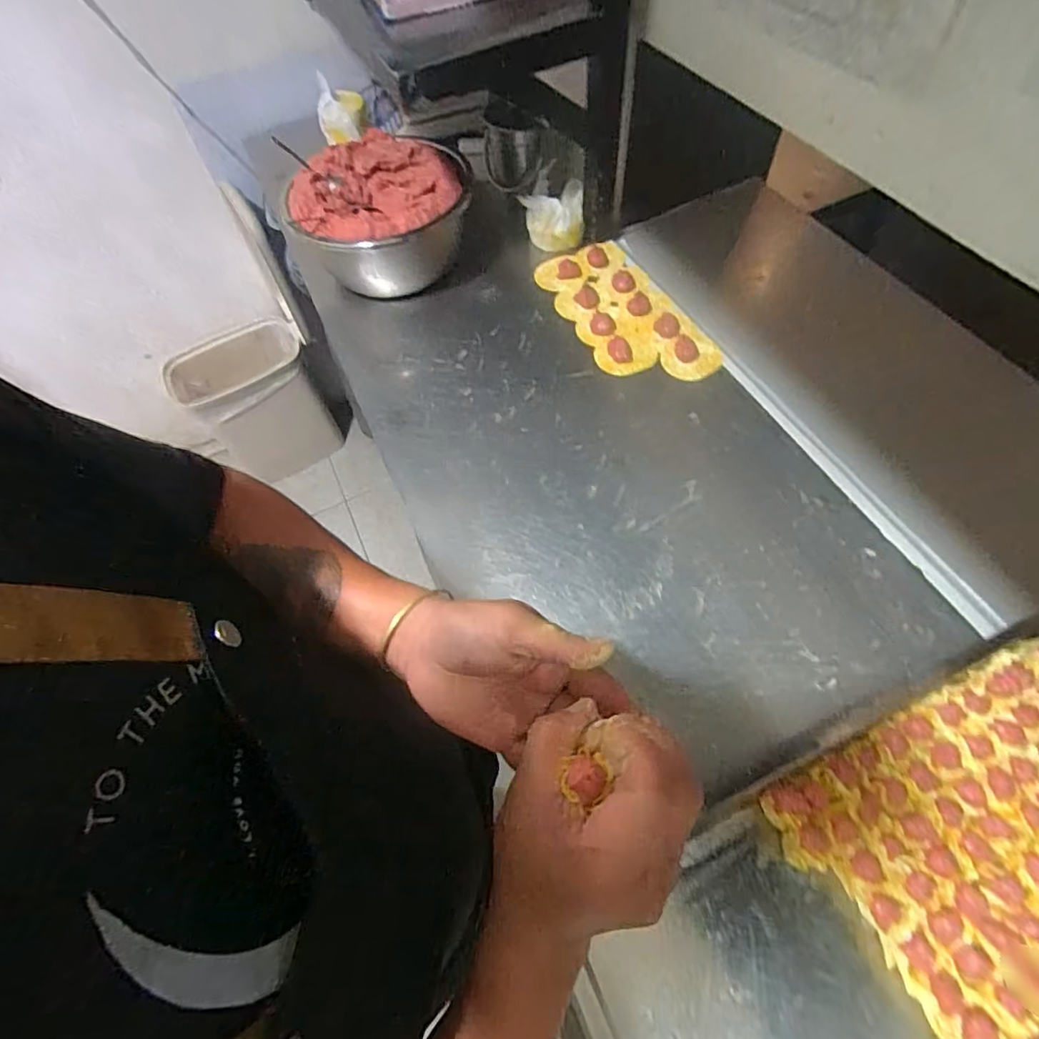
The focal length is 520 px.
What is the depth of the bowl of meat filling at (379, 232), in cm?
82.4
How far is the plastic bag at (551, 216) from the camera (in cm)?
85.3
